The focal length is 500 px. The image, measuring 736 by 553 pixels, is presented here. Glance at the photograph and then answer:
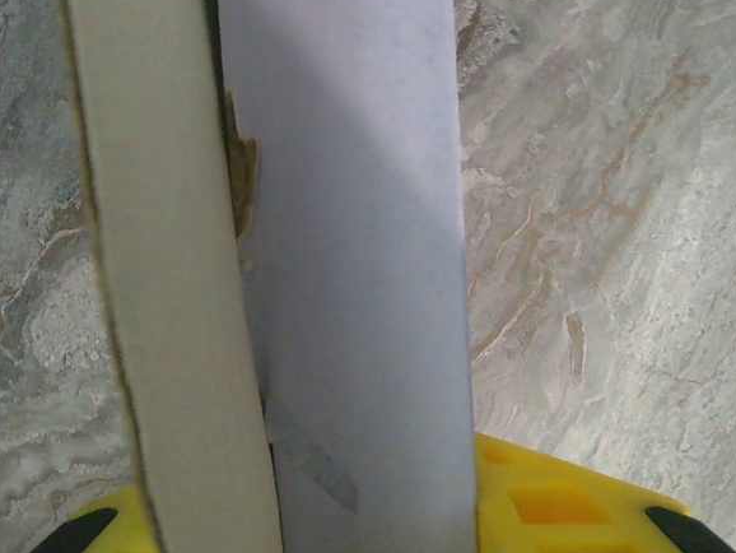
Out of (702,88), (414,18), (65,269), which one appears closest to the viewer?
(414,18)

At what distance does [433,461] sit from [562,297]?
14.3cm

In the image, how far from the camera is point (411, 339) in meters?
0.062

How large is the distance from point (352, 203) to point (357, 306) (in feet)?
0.041

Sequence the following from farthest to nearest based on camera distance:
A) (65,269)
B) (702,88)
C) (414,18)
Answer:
(65,269) → (702,88) → (414,18)

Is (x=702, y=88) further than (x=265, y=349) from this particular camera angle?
Yes

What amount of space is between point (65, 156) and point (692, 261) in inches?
9.83

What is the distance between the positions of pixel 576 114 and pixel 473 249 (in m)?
0.063

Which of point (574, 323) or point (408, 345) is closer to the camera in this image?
point (408, 345)

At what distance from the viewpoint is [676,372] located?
188 millimetres

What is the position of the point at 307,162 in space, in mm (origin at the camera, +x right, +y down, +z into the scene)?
(-7, -14, 60)

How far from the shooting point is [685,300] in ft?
0.608

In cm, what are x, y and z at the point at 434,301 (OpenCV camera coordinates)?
(0.8, 0.3, 6.2)

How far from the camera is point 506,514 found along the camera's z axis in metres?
0.062

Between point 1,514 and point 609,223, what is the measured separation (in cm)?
28.2

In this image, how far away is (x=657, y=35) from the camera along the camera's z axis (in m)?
0.179

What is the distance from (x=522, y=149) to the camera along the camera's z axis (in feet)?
0.612

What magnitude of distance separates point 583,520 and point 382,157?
55mm

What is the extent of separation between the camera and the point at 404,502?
64 millimetres

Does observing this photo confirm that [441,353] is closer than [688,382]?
Yes

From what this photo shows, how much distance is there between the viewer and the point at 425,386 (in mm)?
62

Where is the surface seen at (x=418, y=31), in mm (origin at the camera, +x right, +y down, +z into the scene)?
(6, -30, 60)

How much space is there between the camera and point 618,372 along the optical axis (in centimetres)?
19.0
